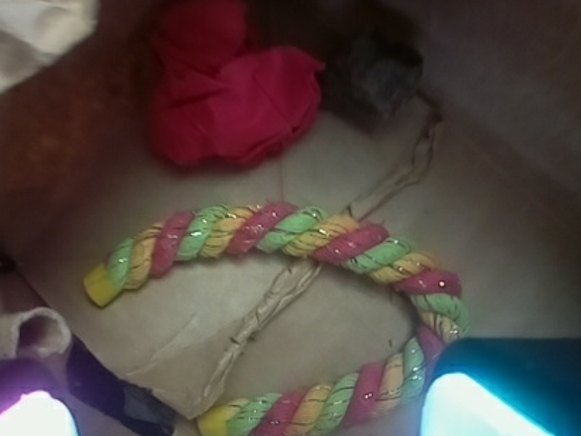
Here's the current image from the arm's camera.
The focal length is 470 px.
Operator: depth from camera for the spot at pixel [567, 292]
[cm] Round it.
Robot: 19 cm
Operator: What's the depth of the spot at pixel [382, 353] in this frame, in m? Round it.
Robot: 0.18 m
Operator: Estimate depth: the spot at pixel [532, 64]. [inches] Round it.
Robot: 6 in
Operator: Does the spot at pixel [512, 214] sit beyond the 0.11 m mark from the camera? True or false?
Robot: true
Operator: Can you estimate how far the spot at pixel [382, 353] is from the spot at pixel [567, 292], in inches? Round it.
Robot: 3 in
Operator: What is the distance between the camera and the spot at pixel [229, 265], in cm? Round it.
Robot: 18 cm
